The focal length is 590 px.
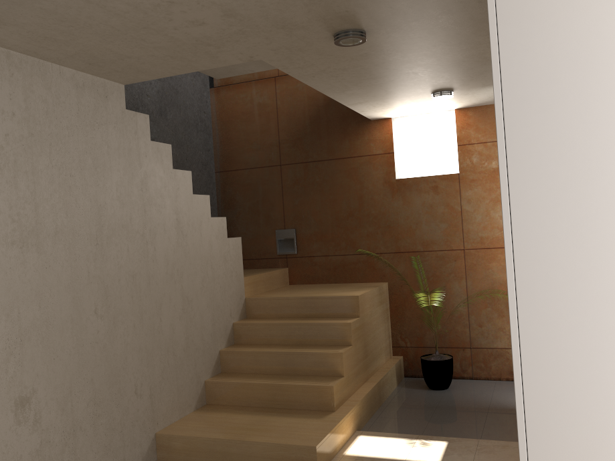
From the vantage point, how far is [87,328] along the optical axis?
3.44 meters

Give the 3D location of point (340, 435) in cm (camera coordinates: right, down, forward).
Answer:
(22, 136, 397)

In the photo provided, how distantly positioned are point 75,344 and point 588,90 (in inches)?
114

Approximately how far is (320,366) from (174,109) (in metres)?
2.95

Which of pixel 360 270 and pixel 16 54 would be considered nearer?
pixel 16 54

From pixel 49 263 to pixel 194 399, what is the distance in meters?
1.74

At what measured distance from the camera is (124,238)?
3789mm

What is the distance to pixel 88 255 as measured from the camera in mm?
3478

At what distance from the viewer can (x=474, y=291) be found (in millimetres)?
5531

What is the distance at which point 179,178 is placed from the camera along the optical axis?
4.42 metres

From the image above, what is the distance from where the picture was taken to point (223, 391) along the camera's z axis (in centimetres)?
452

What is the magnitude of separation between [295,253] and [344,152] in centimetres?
116

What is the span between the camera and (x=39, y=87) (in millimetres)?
3203

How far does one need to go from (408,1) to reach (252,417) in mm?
2902

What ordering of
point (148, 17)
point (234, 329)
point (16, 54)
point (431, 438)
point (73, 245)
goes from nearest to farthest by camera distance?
point (148, 17), point (16, 54), point (73, 245), point (431, 438), point (234, 329)

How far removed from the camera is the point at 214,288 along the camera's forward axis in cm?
480

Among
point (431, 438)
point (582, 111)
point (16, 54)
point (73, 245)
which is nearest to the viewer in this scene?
point (582, 111)

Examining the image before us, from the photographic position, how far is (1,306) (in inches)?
114

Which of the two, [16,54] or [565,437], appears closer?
[565,437]

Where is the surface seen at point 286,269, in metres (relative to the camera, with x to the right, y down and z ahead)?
(-0.22, 0.40, 6.15)

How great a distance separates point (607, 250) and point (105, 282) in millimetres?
2896

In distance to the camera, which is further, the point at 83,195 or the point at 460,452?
the point at 460,452

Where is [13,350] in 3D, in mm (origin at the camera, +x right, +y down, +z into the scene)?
(-1469, 601, 2952)
